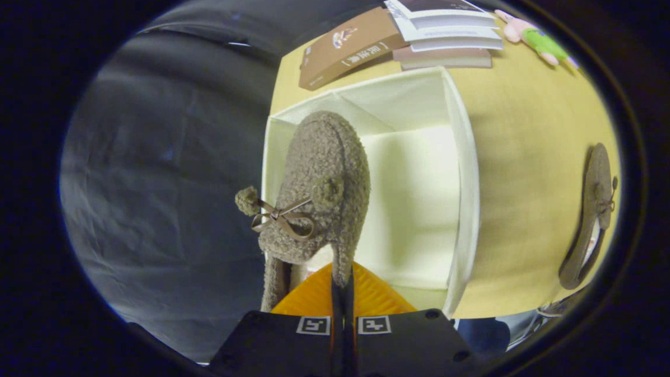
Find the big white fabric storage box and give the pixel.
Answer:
(461, 208)

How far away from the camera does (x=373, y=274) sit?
0.377 feet

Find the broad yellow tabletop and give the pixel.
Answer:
[529,148]

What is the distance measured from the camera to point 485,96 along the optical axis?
19.4 centimetres

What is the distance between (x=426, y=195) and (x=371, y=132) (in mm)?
139

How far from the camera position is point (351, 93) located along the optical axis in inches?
6.17

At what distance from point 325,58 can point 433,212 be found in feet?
1.376

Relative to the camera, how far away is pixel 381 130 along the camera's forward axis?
0.273 meters

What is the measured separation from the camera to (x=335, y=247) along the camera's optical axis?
11.5 centimetres

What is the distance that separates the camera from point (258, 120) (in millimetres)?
670

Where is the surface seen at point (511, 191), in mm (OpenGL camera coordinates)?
(240, -3, -180)

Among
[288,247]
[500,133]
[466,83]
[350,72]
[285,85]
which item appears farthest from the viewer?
[285,85]

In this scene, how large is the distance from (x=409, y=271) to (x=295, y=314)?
0.240 meters

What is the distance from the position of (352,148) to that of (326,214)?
0.177 ft

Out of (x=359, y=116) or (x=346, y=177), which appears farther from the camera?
(x=359, y=116)

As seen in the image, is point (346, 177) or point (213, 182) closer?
point (346, 177)

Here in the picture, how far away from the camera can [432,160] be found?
0.241 m

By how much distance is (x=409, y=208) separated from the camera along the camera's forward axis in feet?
0.862

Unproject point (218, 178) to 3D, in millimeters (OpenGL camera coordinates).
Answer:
(-394, 41, -564)
